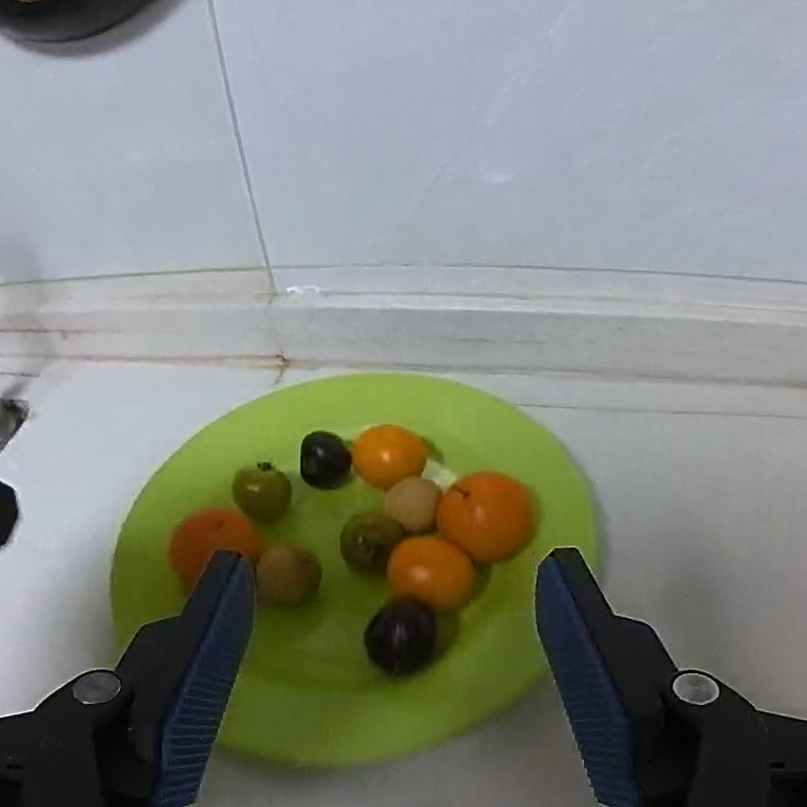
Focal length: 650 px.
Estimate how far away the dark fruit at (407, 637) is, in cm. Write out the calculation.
Actual size ≈ 2.7 cm
Endpoints: (364, 637), (437, 637)
Size in the image = 437 − 364 = 73 px
Distance from the camera = focal length × actual size / size in the image = 650 × 2.7 / 73 = 24.0 cm
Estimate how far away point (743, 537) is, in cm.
26.9
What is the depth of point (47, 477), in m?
0.361
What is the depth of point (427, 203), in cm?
34.7
